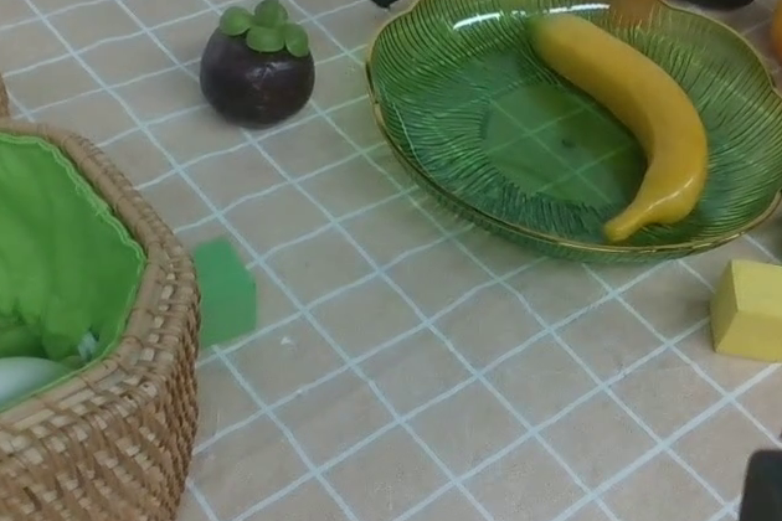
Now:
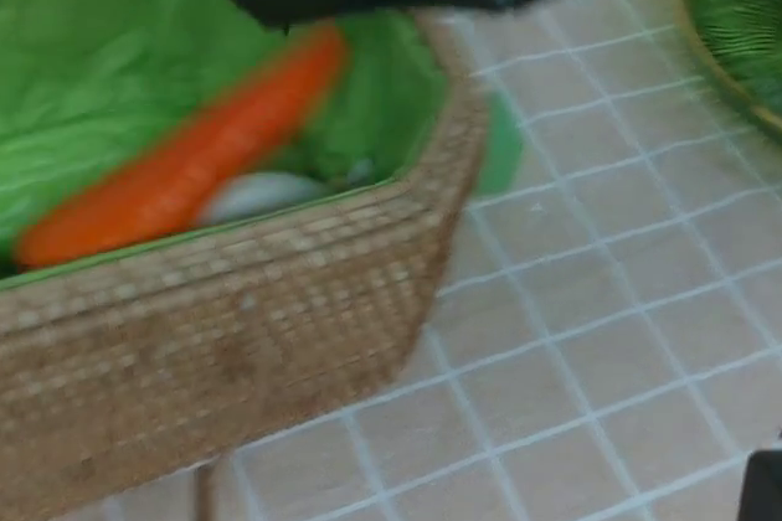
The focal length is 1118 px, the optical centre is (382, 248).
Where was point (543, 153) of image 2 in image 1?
[281, 286]
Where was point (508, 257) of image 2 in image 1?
[264, 396]
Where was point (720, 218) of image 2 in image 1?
[461, 316]
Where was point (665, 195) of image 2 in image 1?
[406, 303]
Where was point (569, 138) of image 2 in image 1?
[305, 266]
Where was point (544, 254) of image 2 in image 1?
[298, 386]
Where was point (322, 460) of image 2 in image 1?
out of view
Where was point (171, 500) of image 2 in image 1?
out of view
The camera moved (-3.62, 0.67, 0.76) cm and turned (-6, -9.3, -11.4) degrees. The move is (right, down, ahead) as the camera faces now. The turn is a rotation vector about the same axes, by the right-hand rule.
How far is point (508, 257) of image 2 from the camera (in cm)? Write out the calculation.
In image 1: (264, 396)
Lens distortion: small
Without the rotation = (264, 396) rotated by (6, 9.3, 11.4) degrees = (430, 270)
Shift in x = 430 - 508 = -78 px
Pixels from centre = 430 - 382 = 48 px
Depth = (focal length * move right - pixels from centre * move ahead) / shift = (1118 * (-3.62) - 48 * 0.76) / (-78) = (-4047.16 - 36.48) / (-78) = -4083.64 / (-78) = 52.4 cm
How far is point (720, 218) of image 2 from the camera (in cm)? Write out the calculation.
In image 1: (461, 316)
Lens distortion: small
Without the rotation = (461, 316) rotated by (6, 9.3, 11.4) degrees = (642, 232)
Shift in x = 642 - 720 = -78 px
Pixels from centre = 642 - 382 = 260 px
Depth = (focal length * move right - pixels from centre * move ahead) / shift = (1118 * (-3.62) - 260 * 0.76) / (-78) = (-4047.16 - 197.6) / (-78) = -4244.76 / (-78) = 54.4 cm
